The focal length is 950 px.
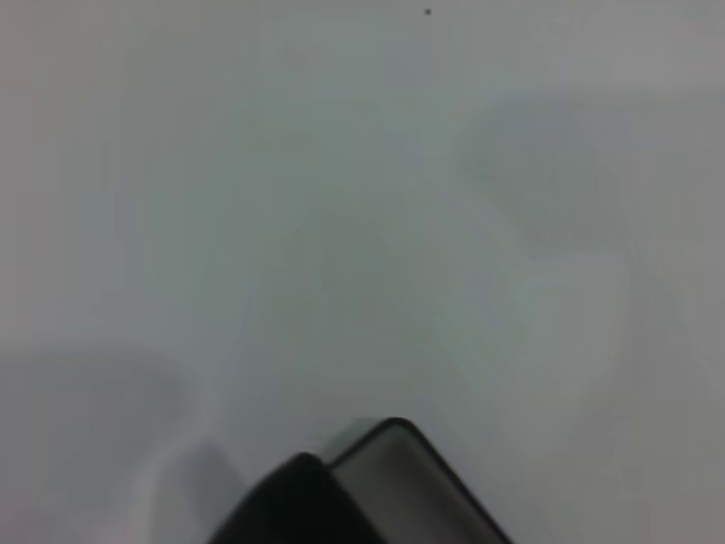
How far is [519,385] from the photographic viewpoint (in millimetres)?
297

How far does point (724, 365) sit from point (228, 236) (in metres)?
0.161

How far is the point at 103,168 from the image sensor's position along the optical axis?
0.307 metres

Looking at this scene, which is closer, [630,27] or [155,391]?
[155,391]

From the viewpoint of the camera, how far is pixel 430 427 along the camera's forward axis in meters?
0.287

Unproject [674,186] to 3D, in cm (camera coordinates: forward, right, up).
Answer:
(32.8, 10.4, 2.9)

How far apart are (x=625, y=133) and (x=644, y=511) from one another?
12.7cm

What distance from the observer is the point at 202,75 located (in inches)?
12.80

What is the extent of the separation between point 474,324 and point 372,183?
58 millimetres

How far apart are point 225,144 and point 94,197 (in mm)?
47

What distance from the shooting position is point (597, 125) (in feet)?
1.096

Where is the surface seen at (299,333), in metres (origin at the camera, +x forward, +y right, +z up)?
(0.293, -0.020, -0.019)

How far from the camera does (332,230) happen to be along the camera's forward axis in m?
0.308

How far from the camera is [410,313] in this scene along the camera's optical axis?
0.300 metres

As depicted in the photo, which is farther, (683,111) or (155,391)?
(683,111)

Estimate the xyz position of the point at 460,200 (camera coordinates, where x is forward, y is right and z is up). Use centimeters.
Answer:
(31.7, 3.2, 2.4)

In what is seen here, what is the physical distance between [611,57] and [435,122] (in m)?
0.071

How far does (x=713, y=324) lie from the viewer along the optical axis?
31.2 centimetres

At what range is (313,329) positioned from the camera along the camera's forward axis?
0.965 feet

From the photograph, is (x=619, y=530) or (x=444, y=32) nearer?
(x=619, y=530)

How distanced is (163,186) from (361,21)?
95 mm
